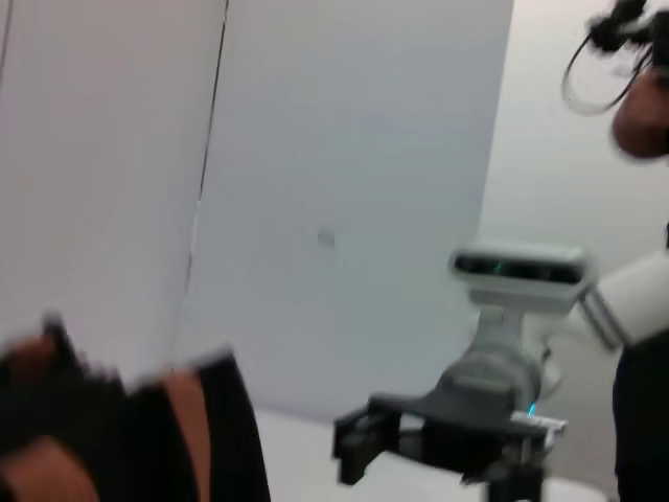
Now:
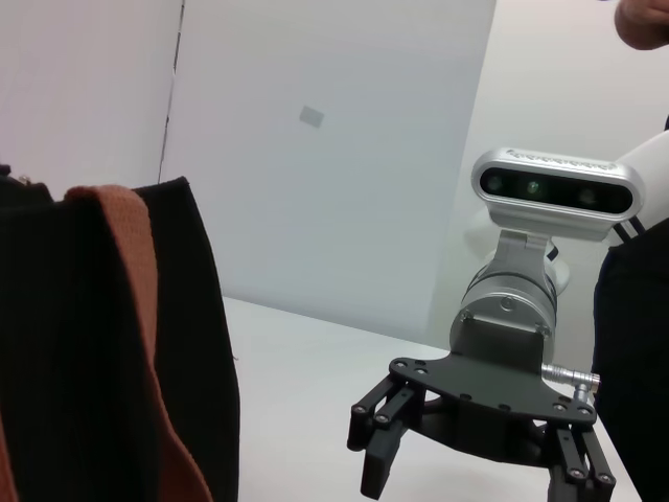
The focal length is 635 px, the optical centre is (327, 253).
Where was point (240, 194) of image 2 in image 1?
[262, 314]
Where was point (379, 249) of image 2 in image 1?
[397, 365]
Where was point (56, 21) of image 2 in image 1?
[101, 178]
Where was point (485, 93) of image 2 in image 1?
[489, 199]
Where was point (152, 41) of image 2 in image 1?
[181, 181]
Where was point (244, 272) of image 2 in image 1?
[266, 390]
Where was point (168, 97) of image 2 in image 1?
[195, 227]
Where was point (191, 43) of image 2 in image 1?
[216, 178]
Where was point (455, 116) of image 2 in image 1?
[462, 239]
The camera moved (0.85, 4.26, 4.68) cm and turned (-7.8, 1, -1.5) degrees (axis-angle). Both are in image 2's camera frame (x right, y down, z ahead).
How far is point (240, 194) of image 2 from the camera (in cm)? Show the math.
Same point in image 1: (262, 314)
Lens distortion: small
With the camera's turn undone = (262, 314) rotated by (7.8, -1, 1.5) degrees = (251, 226)
Shift in y = 226 - 194 = 32 px
Pixels from centre = 226 - 253 = -27 px
Depth = (focal length × move down - pixels from centre × move ahead) / shift = (635 × 4.26 - (-27) × 4.68) / 32 = (2705.1 - (-126.36)) / 32 = 2831.46 / 32 = 88.5 cm
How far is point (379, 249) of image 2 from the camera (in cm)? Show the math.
Same point in image 1: (397, 365)
Lens distortion: small
With the camera's turn undone = (397, 365) rotated by (7.8, -1, 1.5) degrees = (383, 279)
Shift in y = 279 - 249 = 30 px
Pixels from centre = 279 - 253 = 26 px
Depth = (focal length × move down - pixels from centre × move ahead) / shift = (635 × 4.26 - 26 × 4.68) / 30 = (2705.1 - 121.68) / 30 = 2583.42 / 30 = 86.1 cm
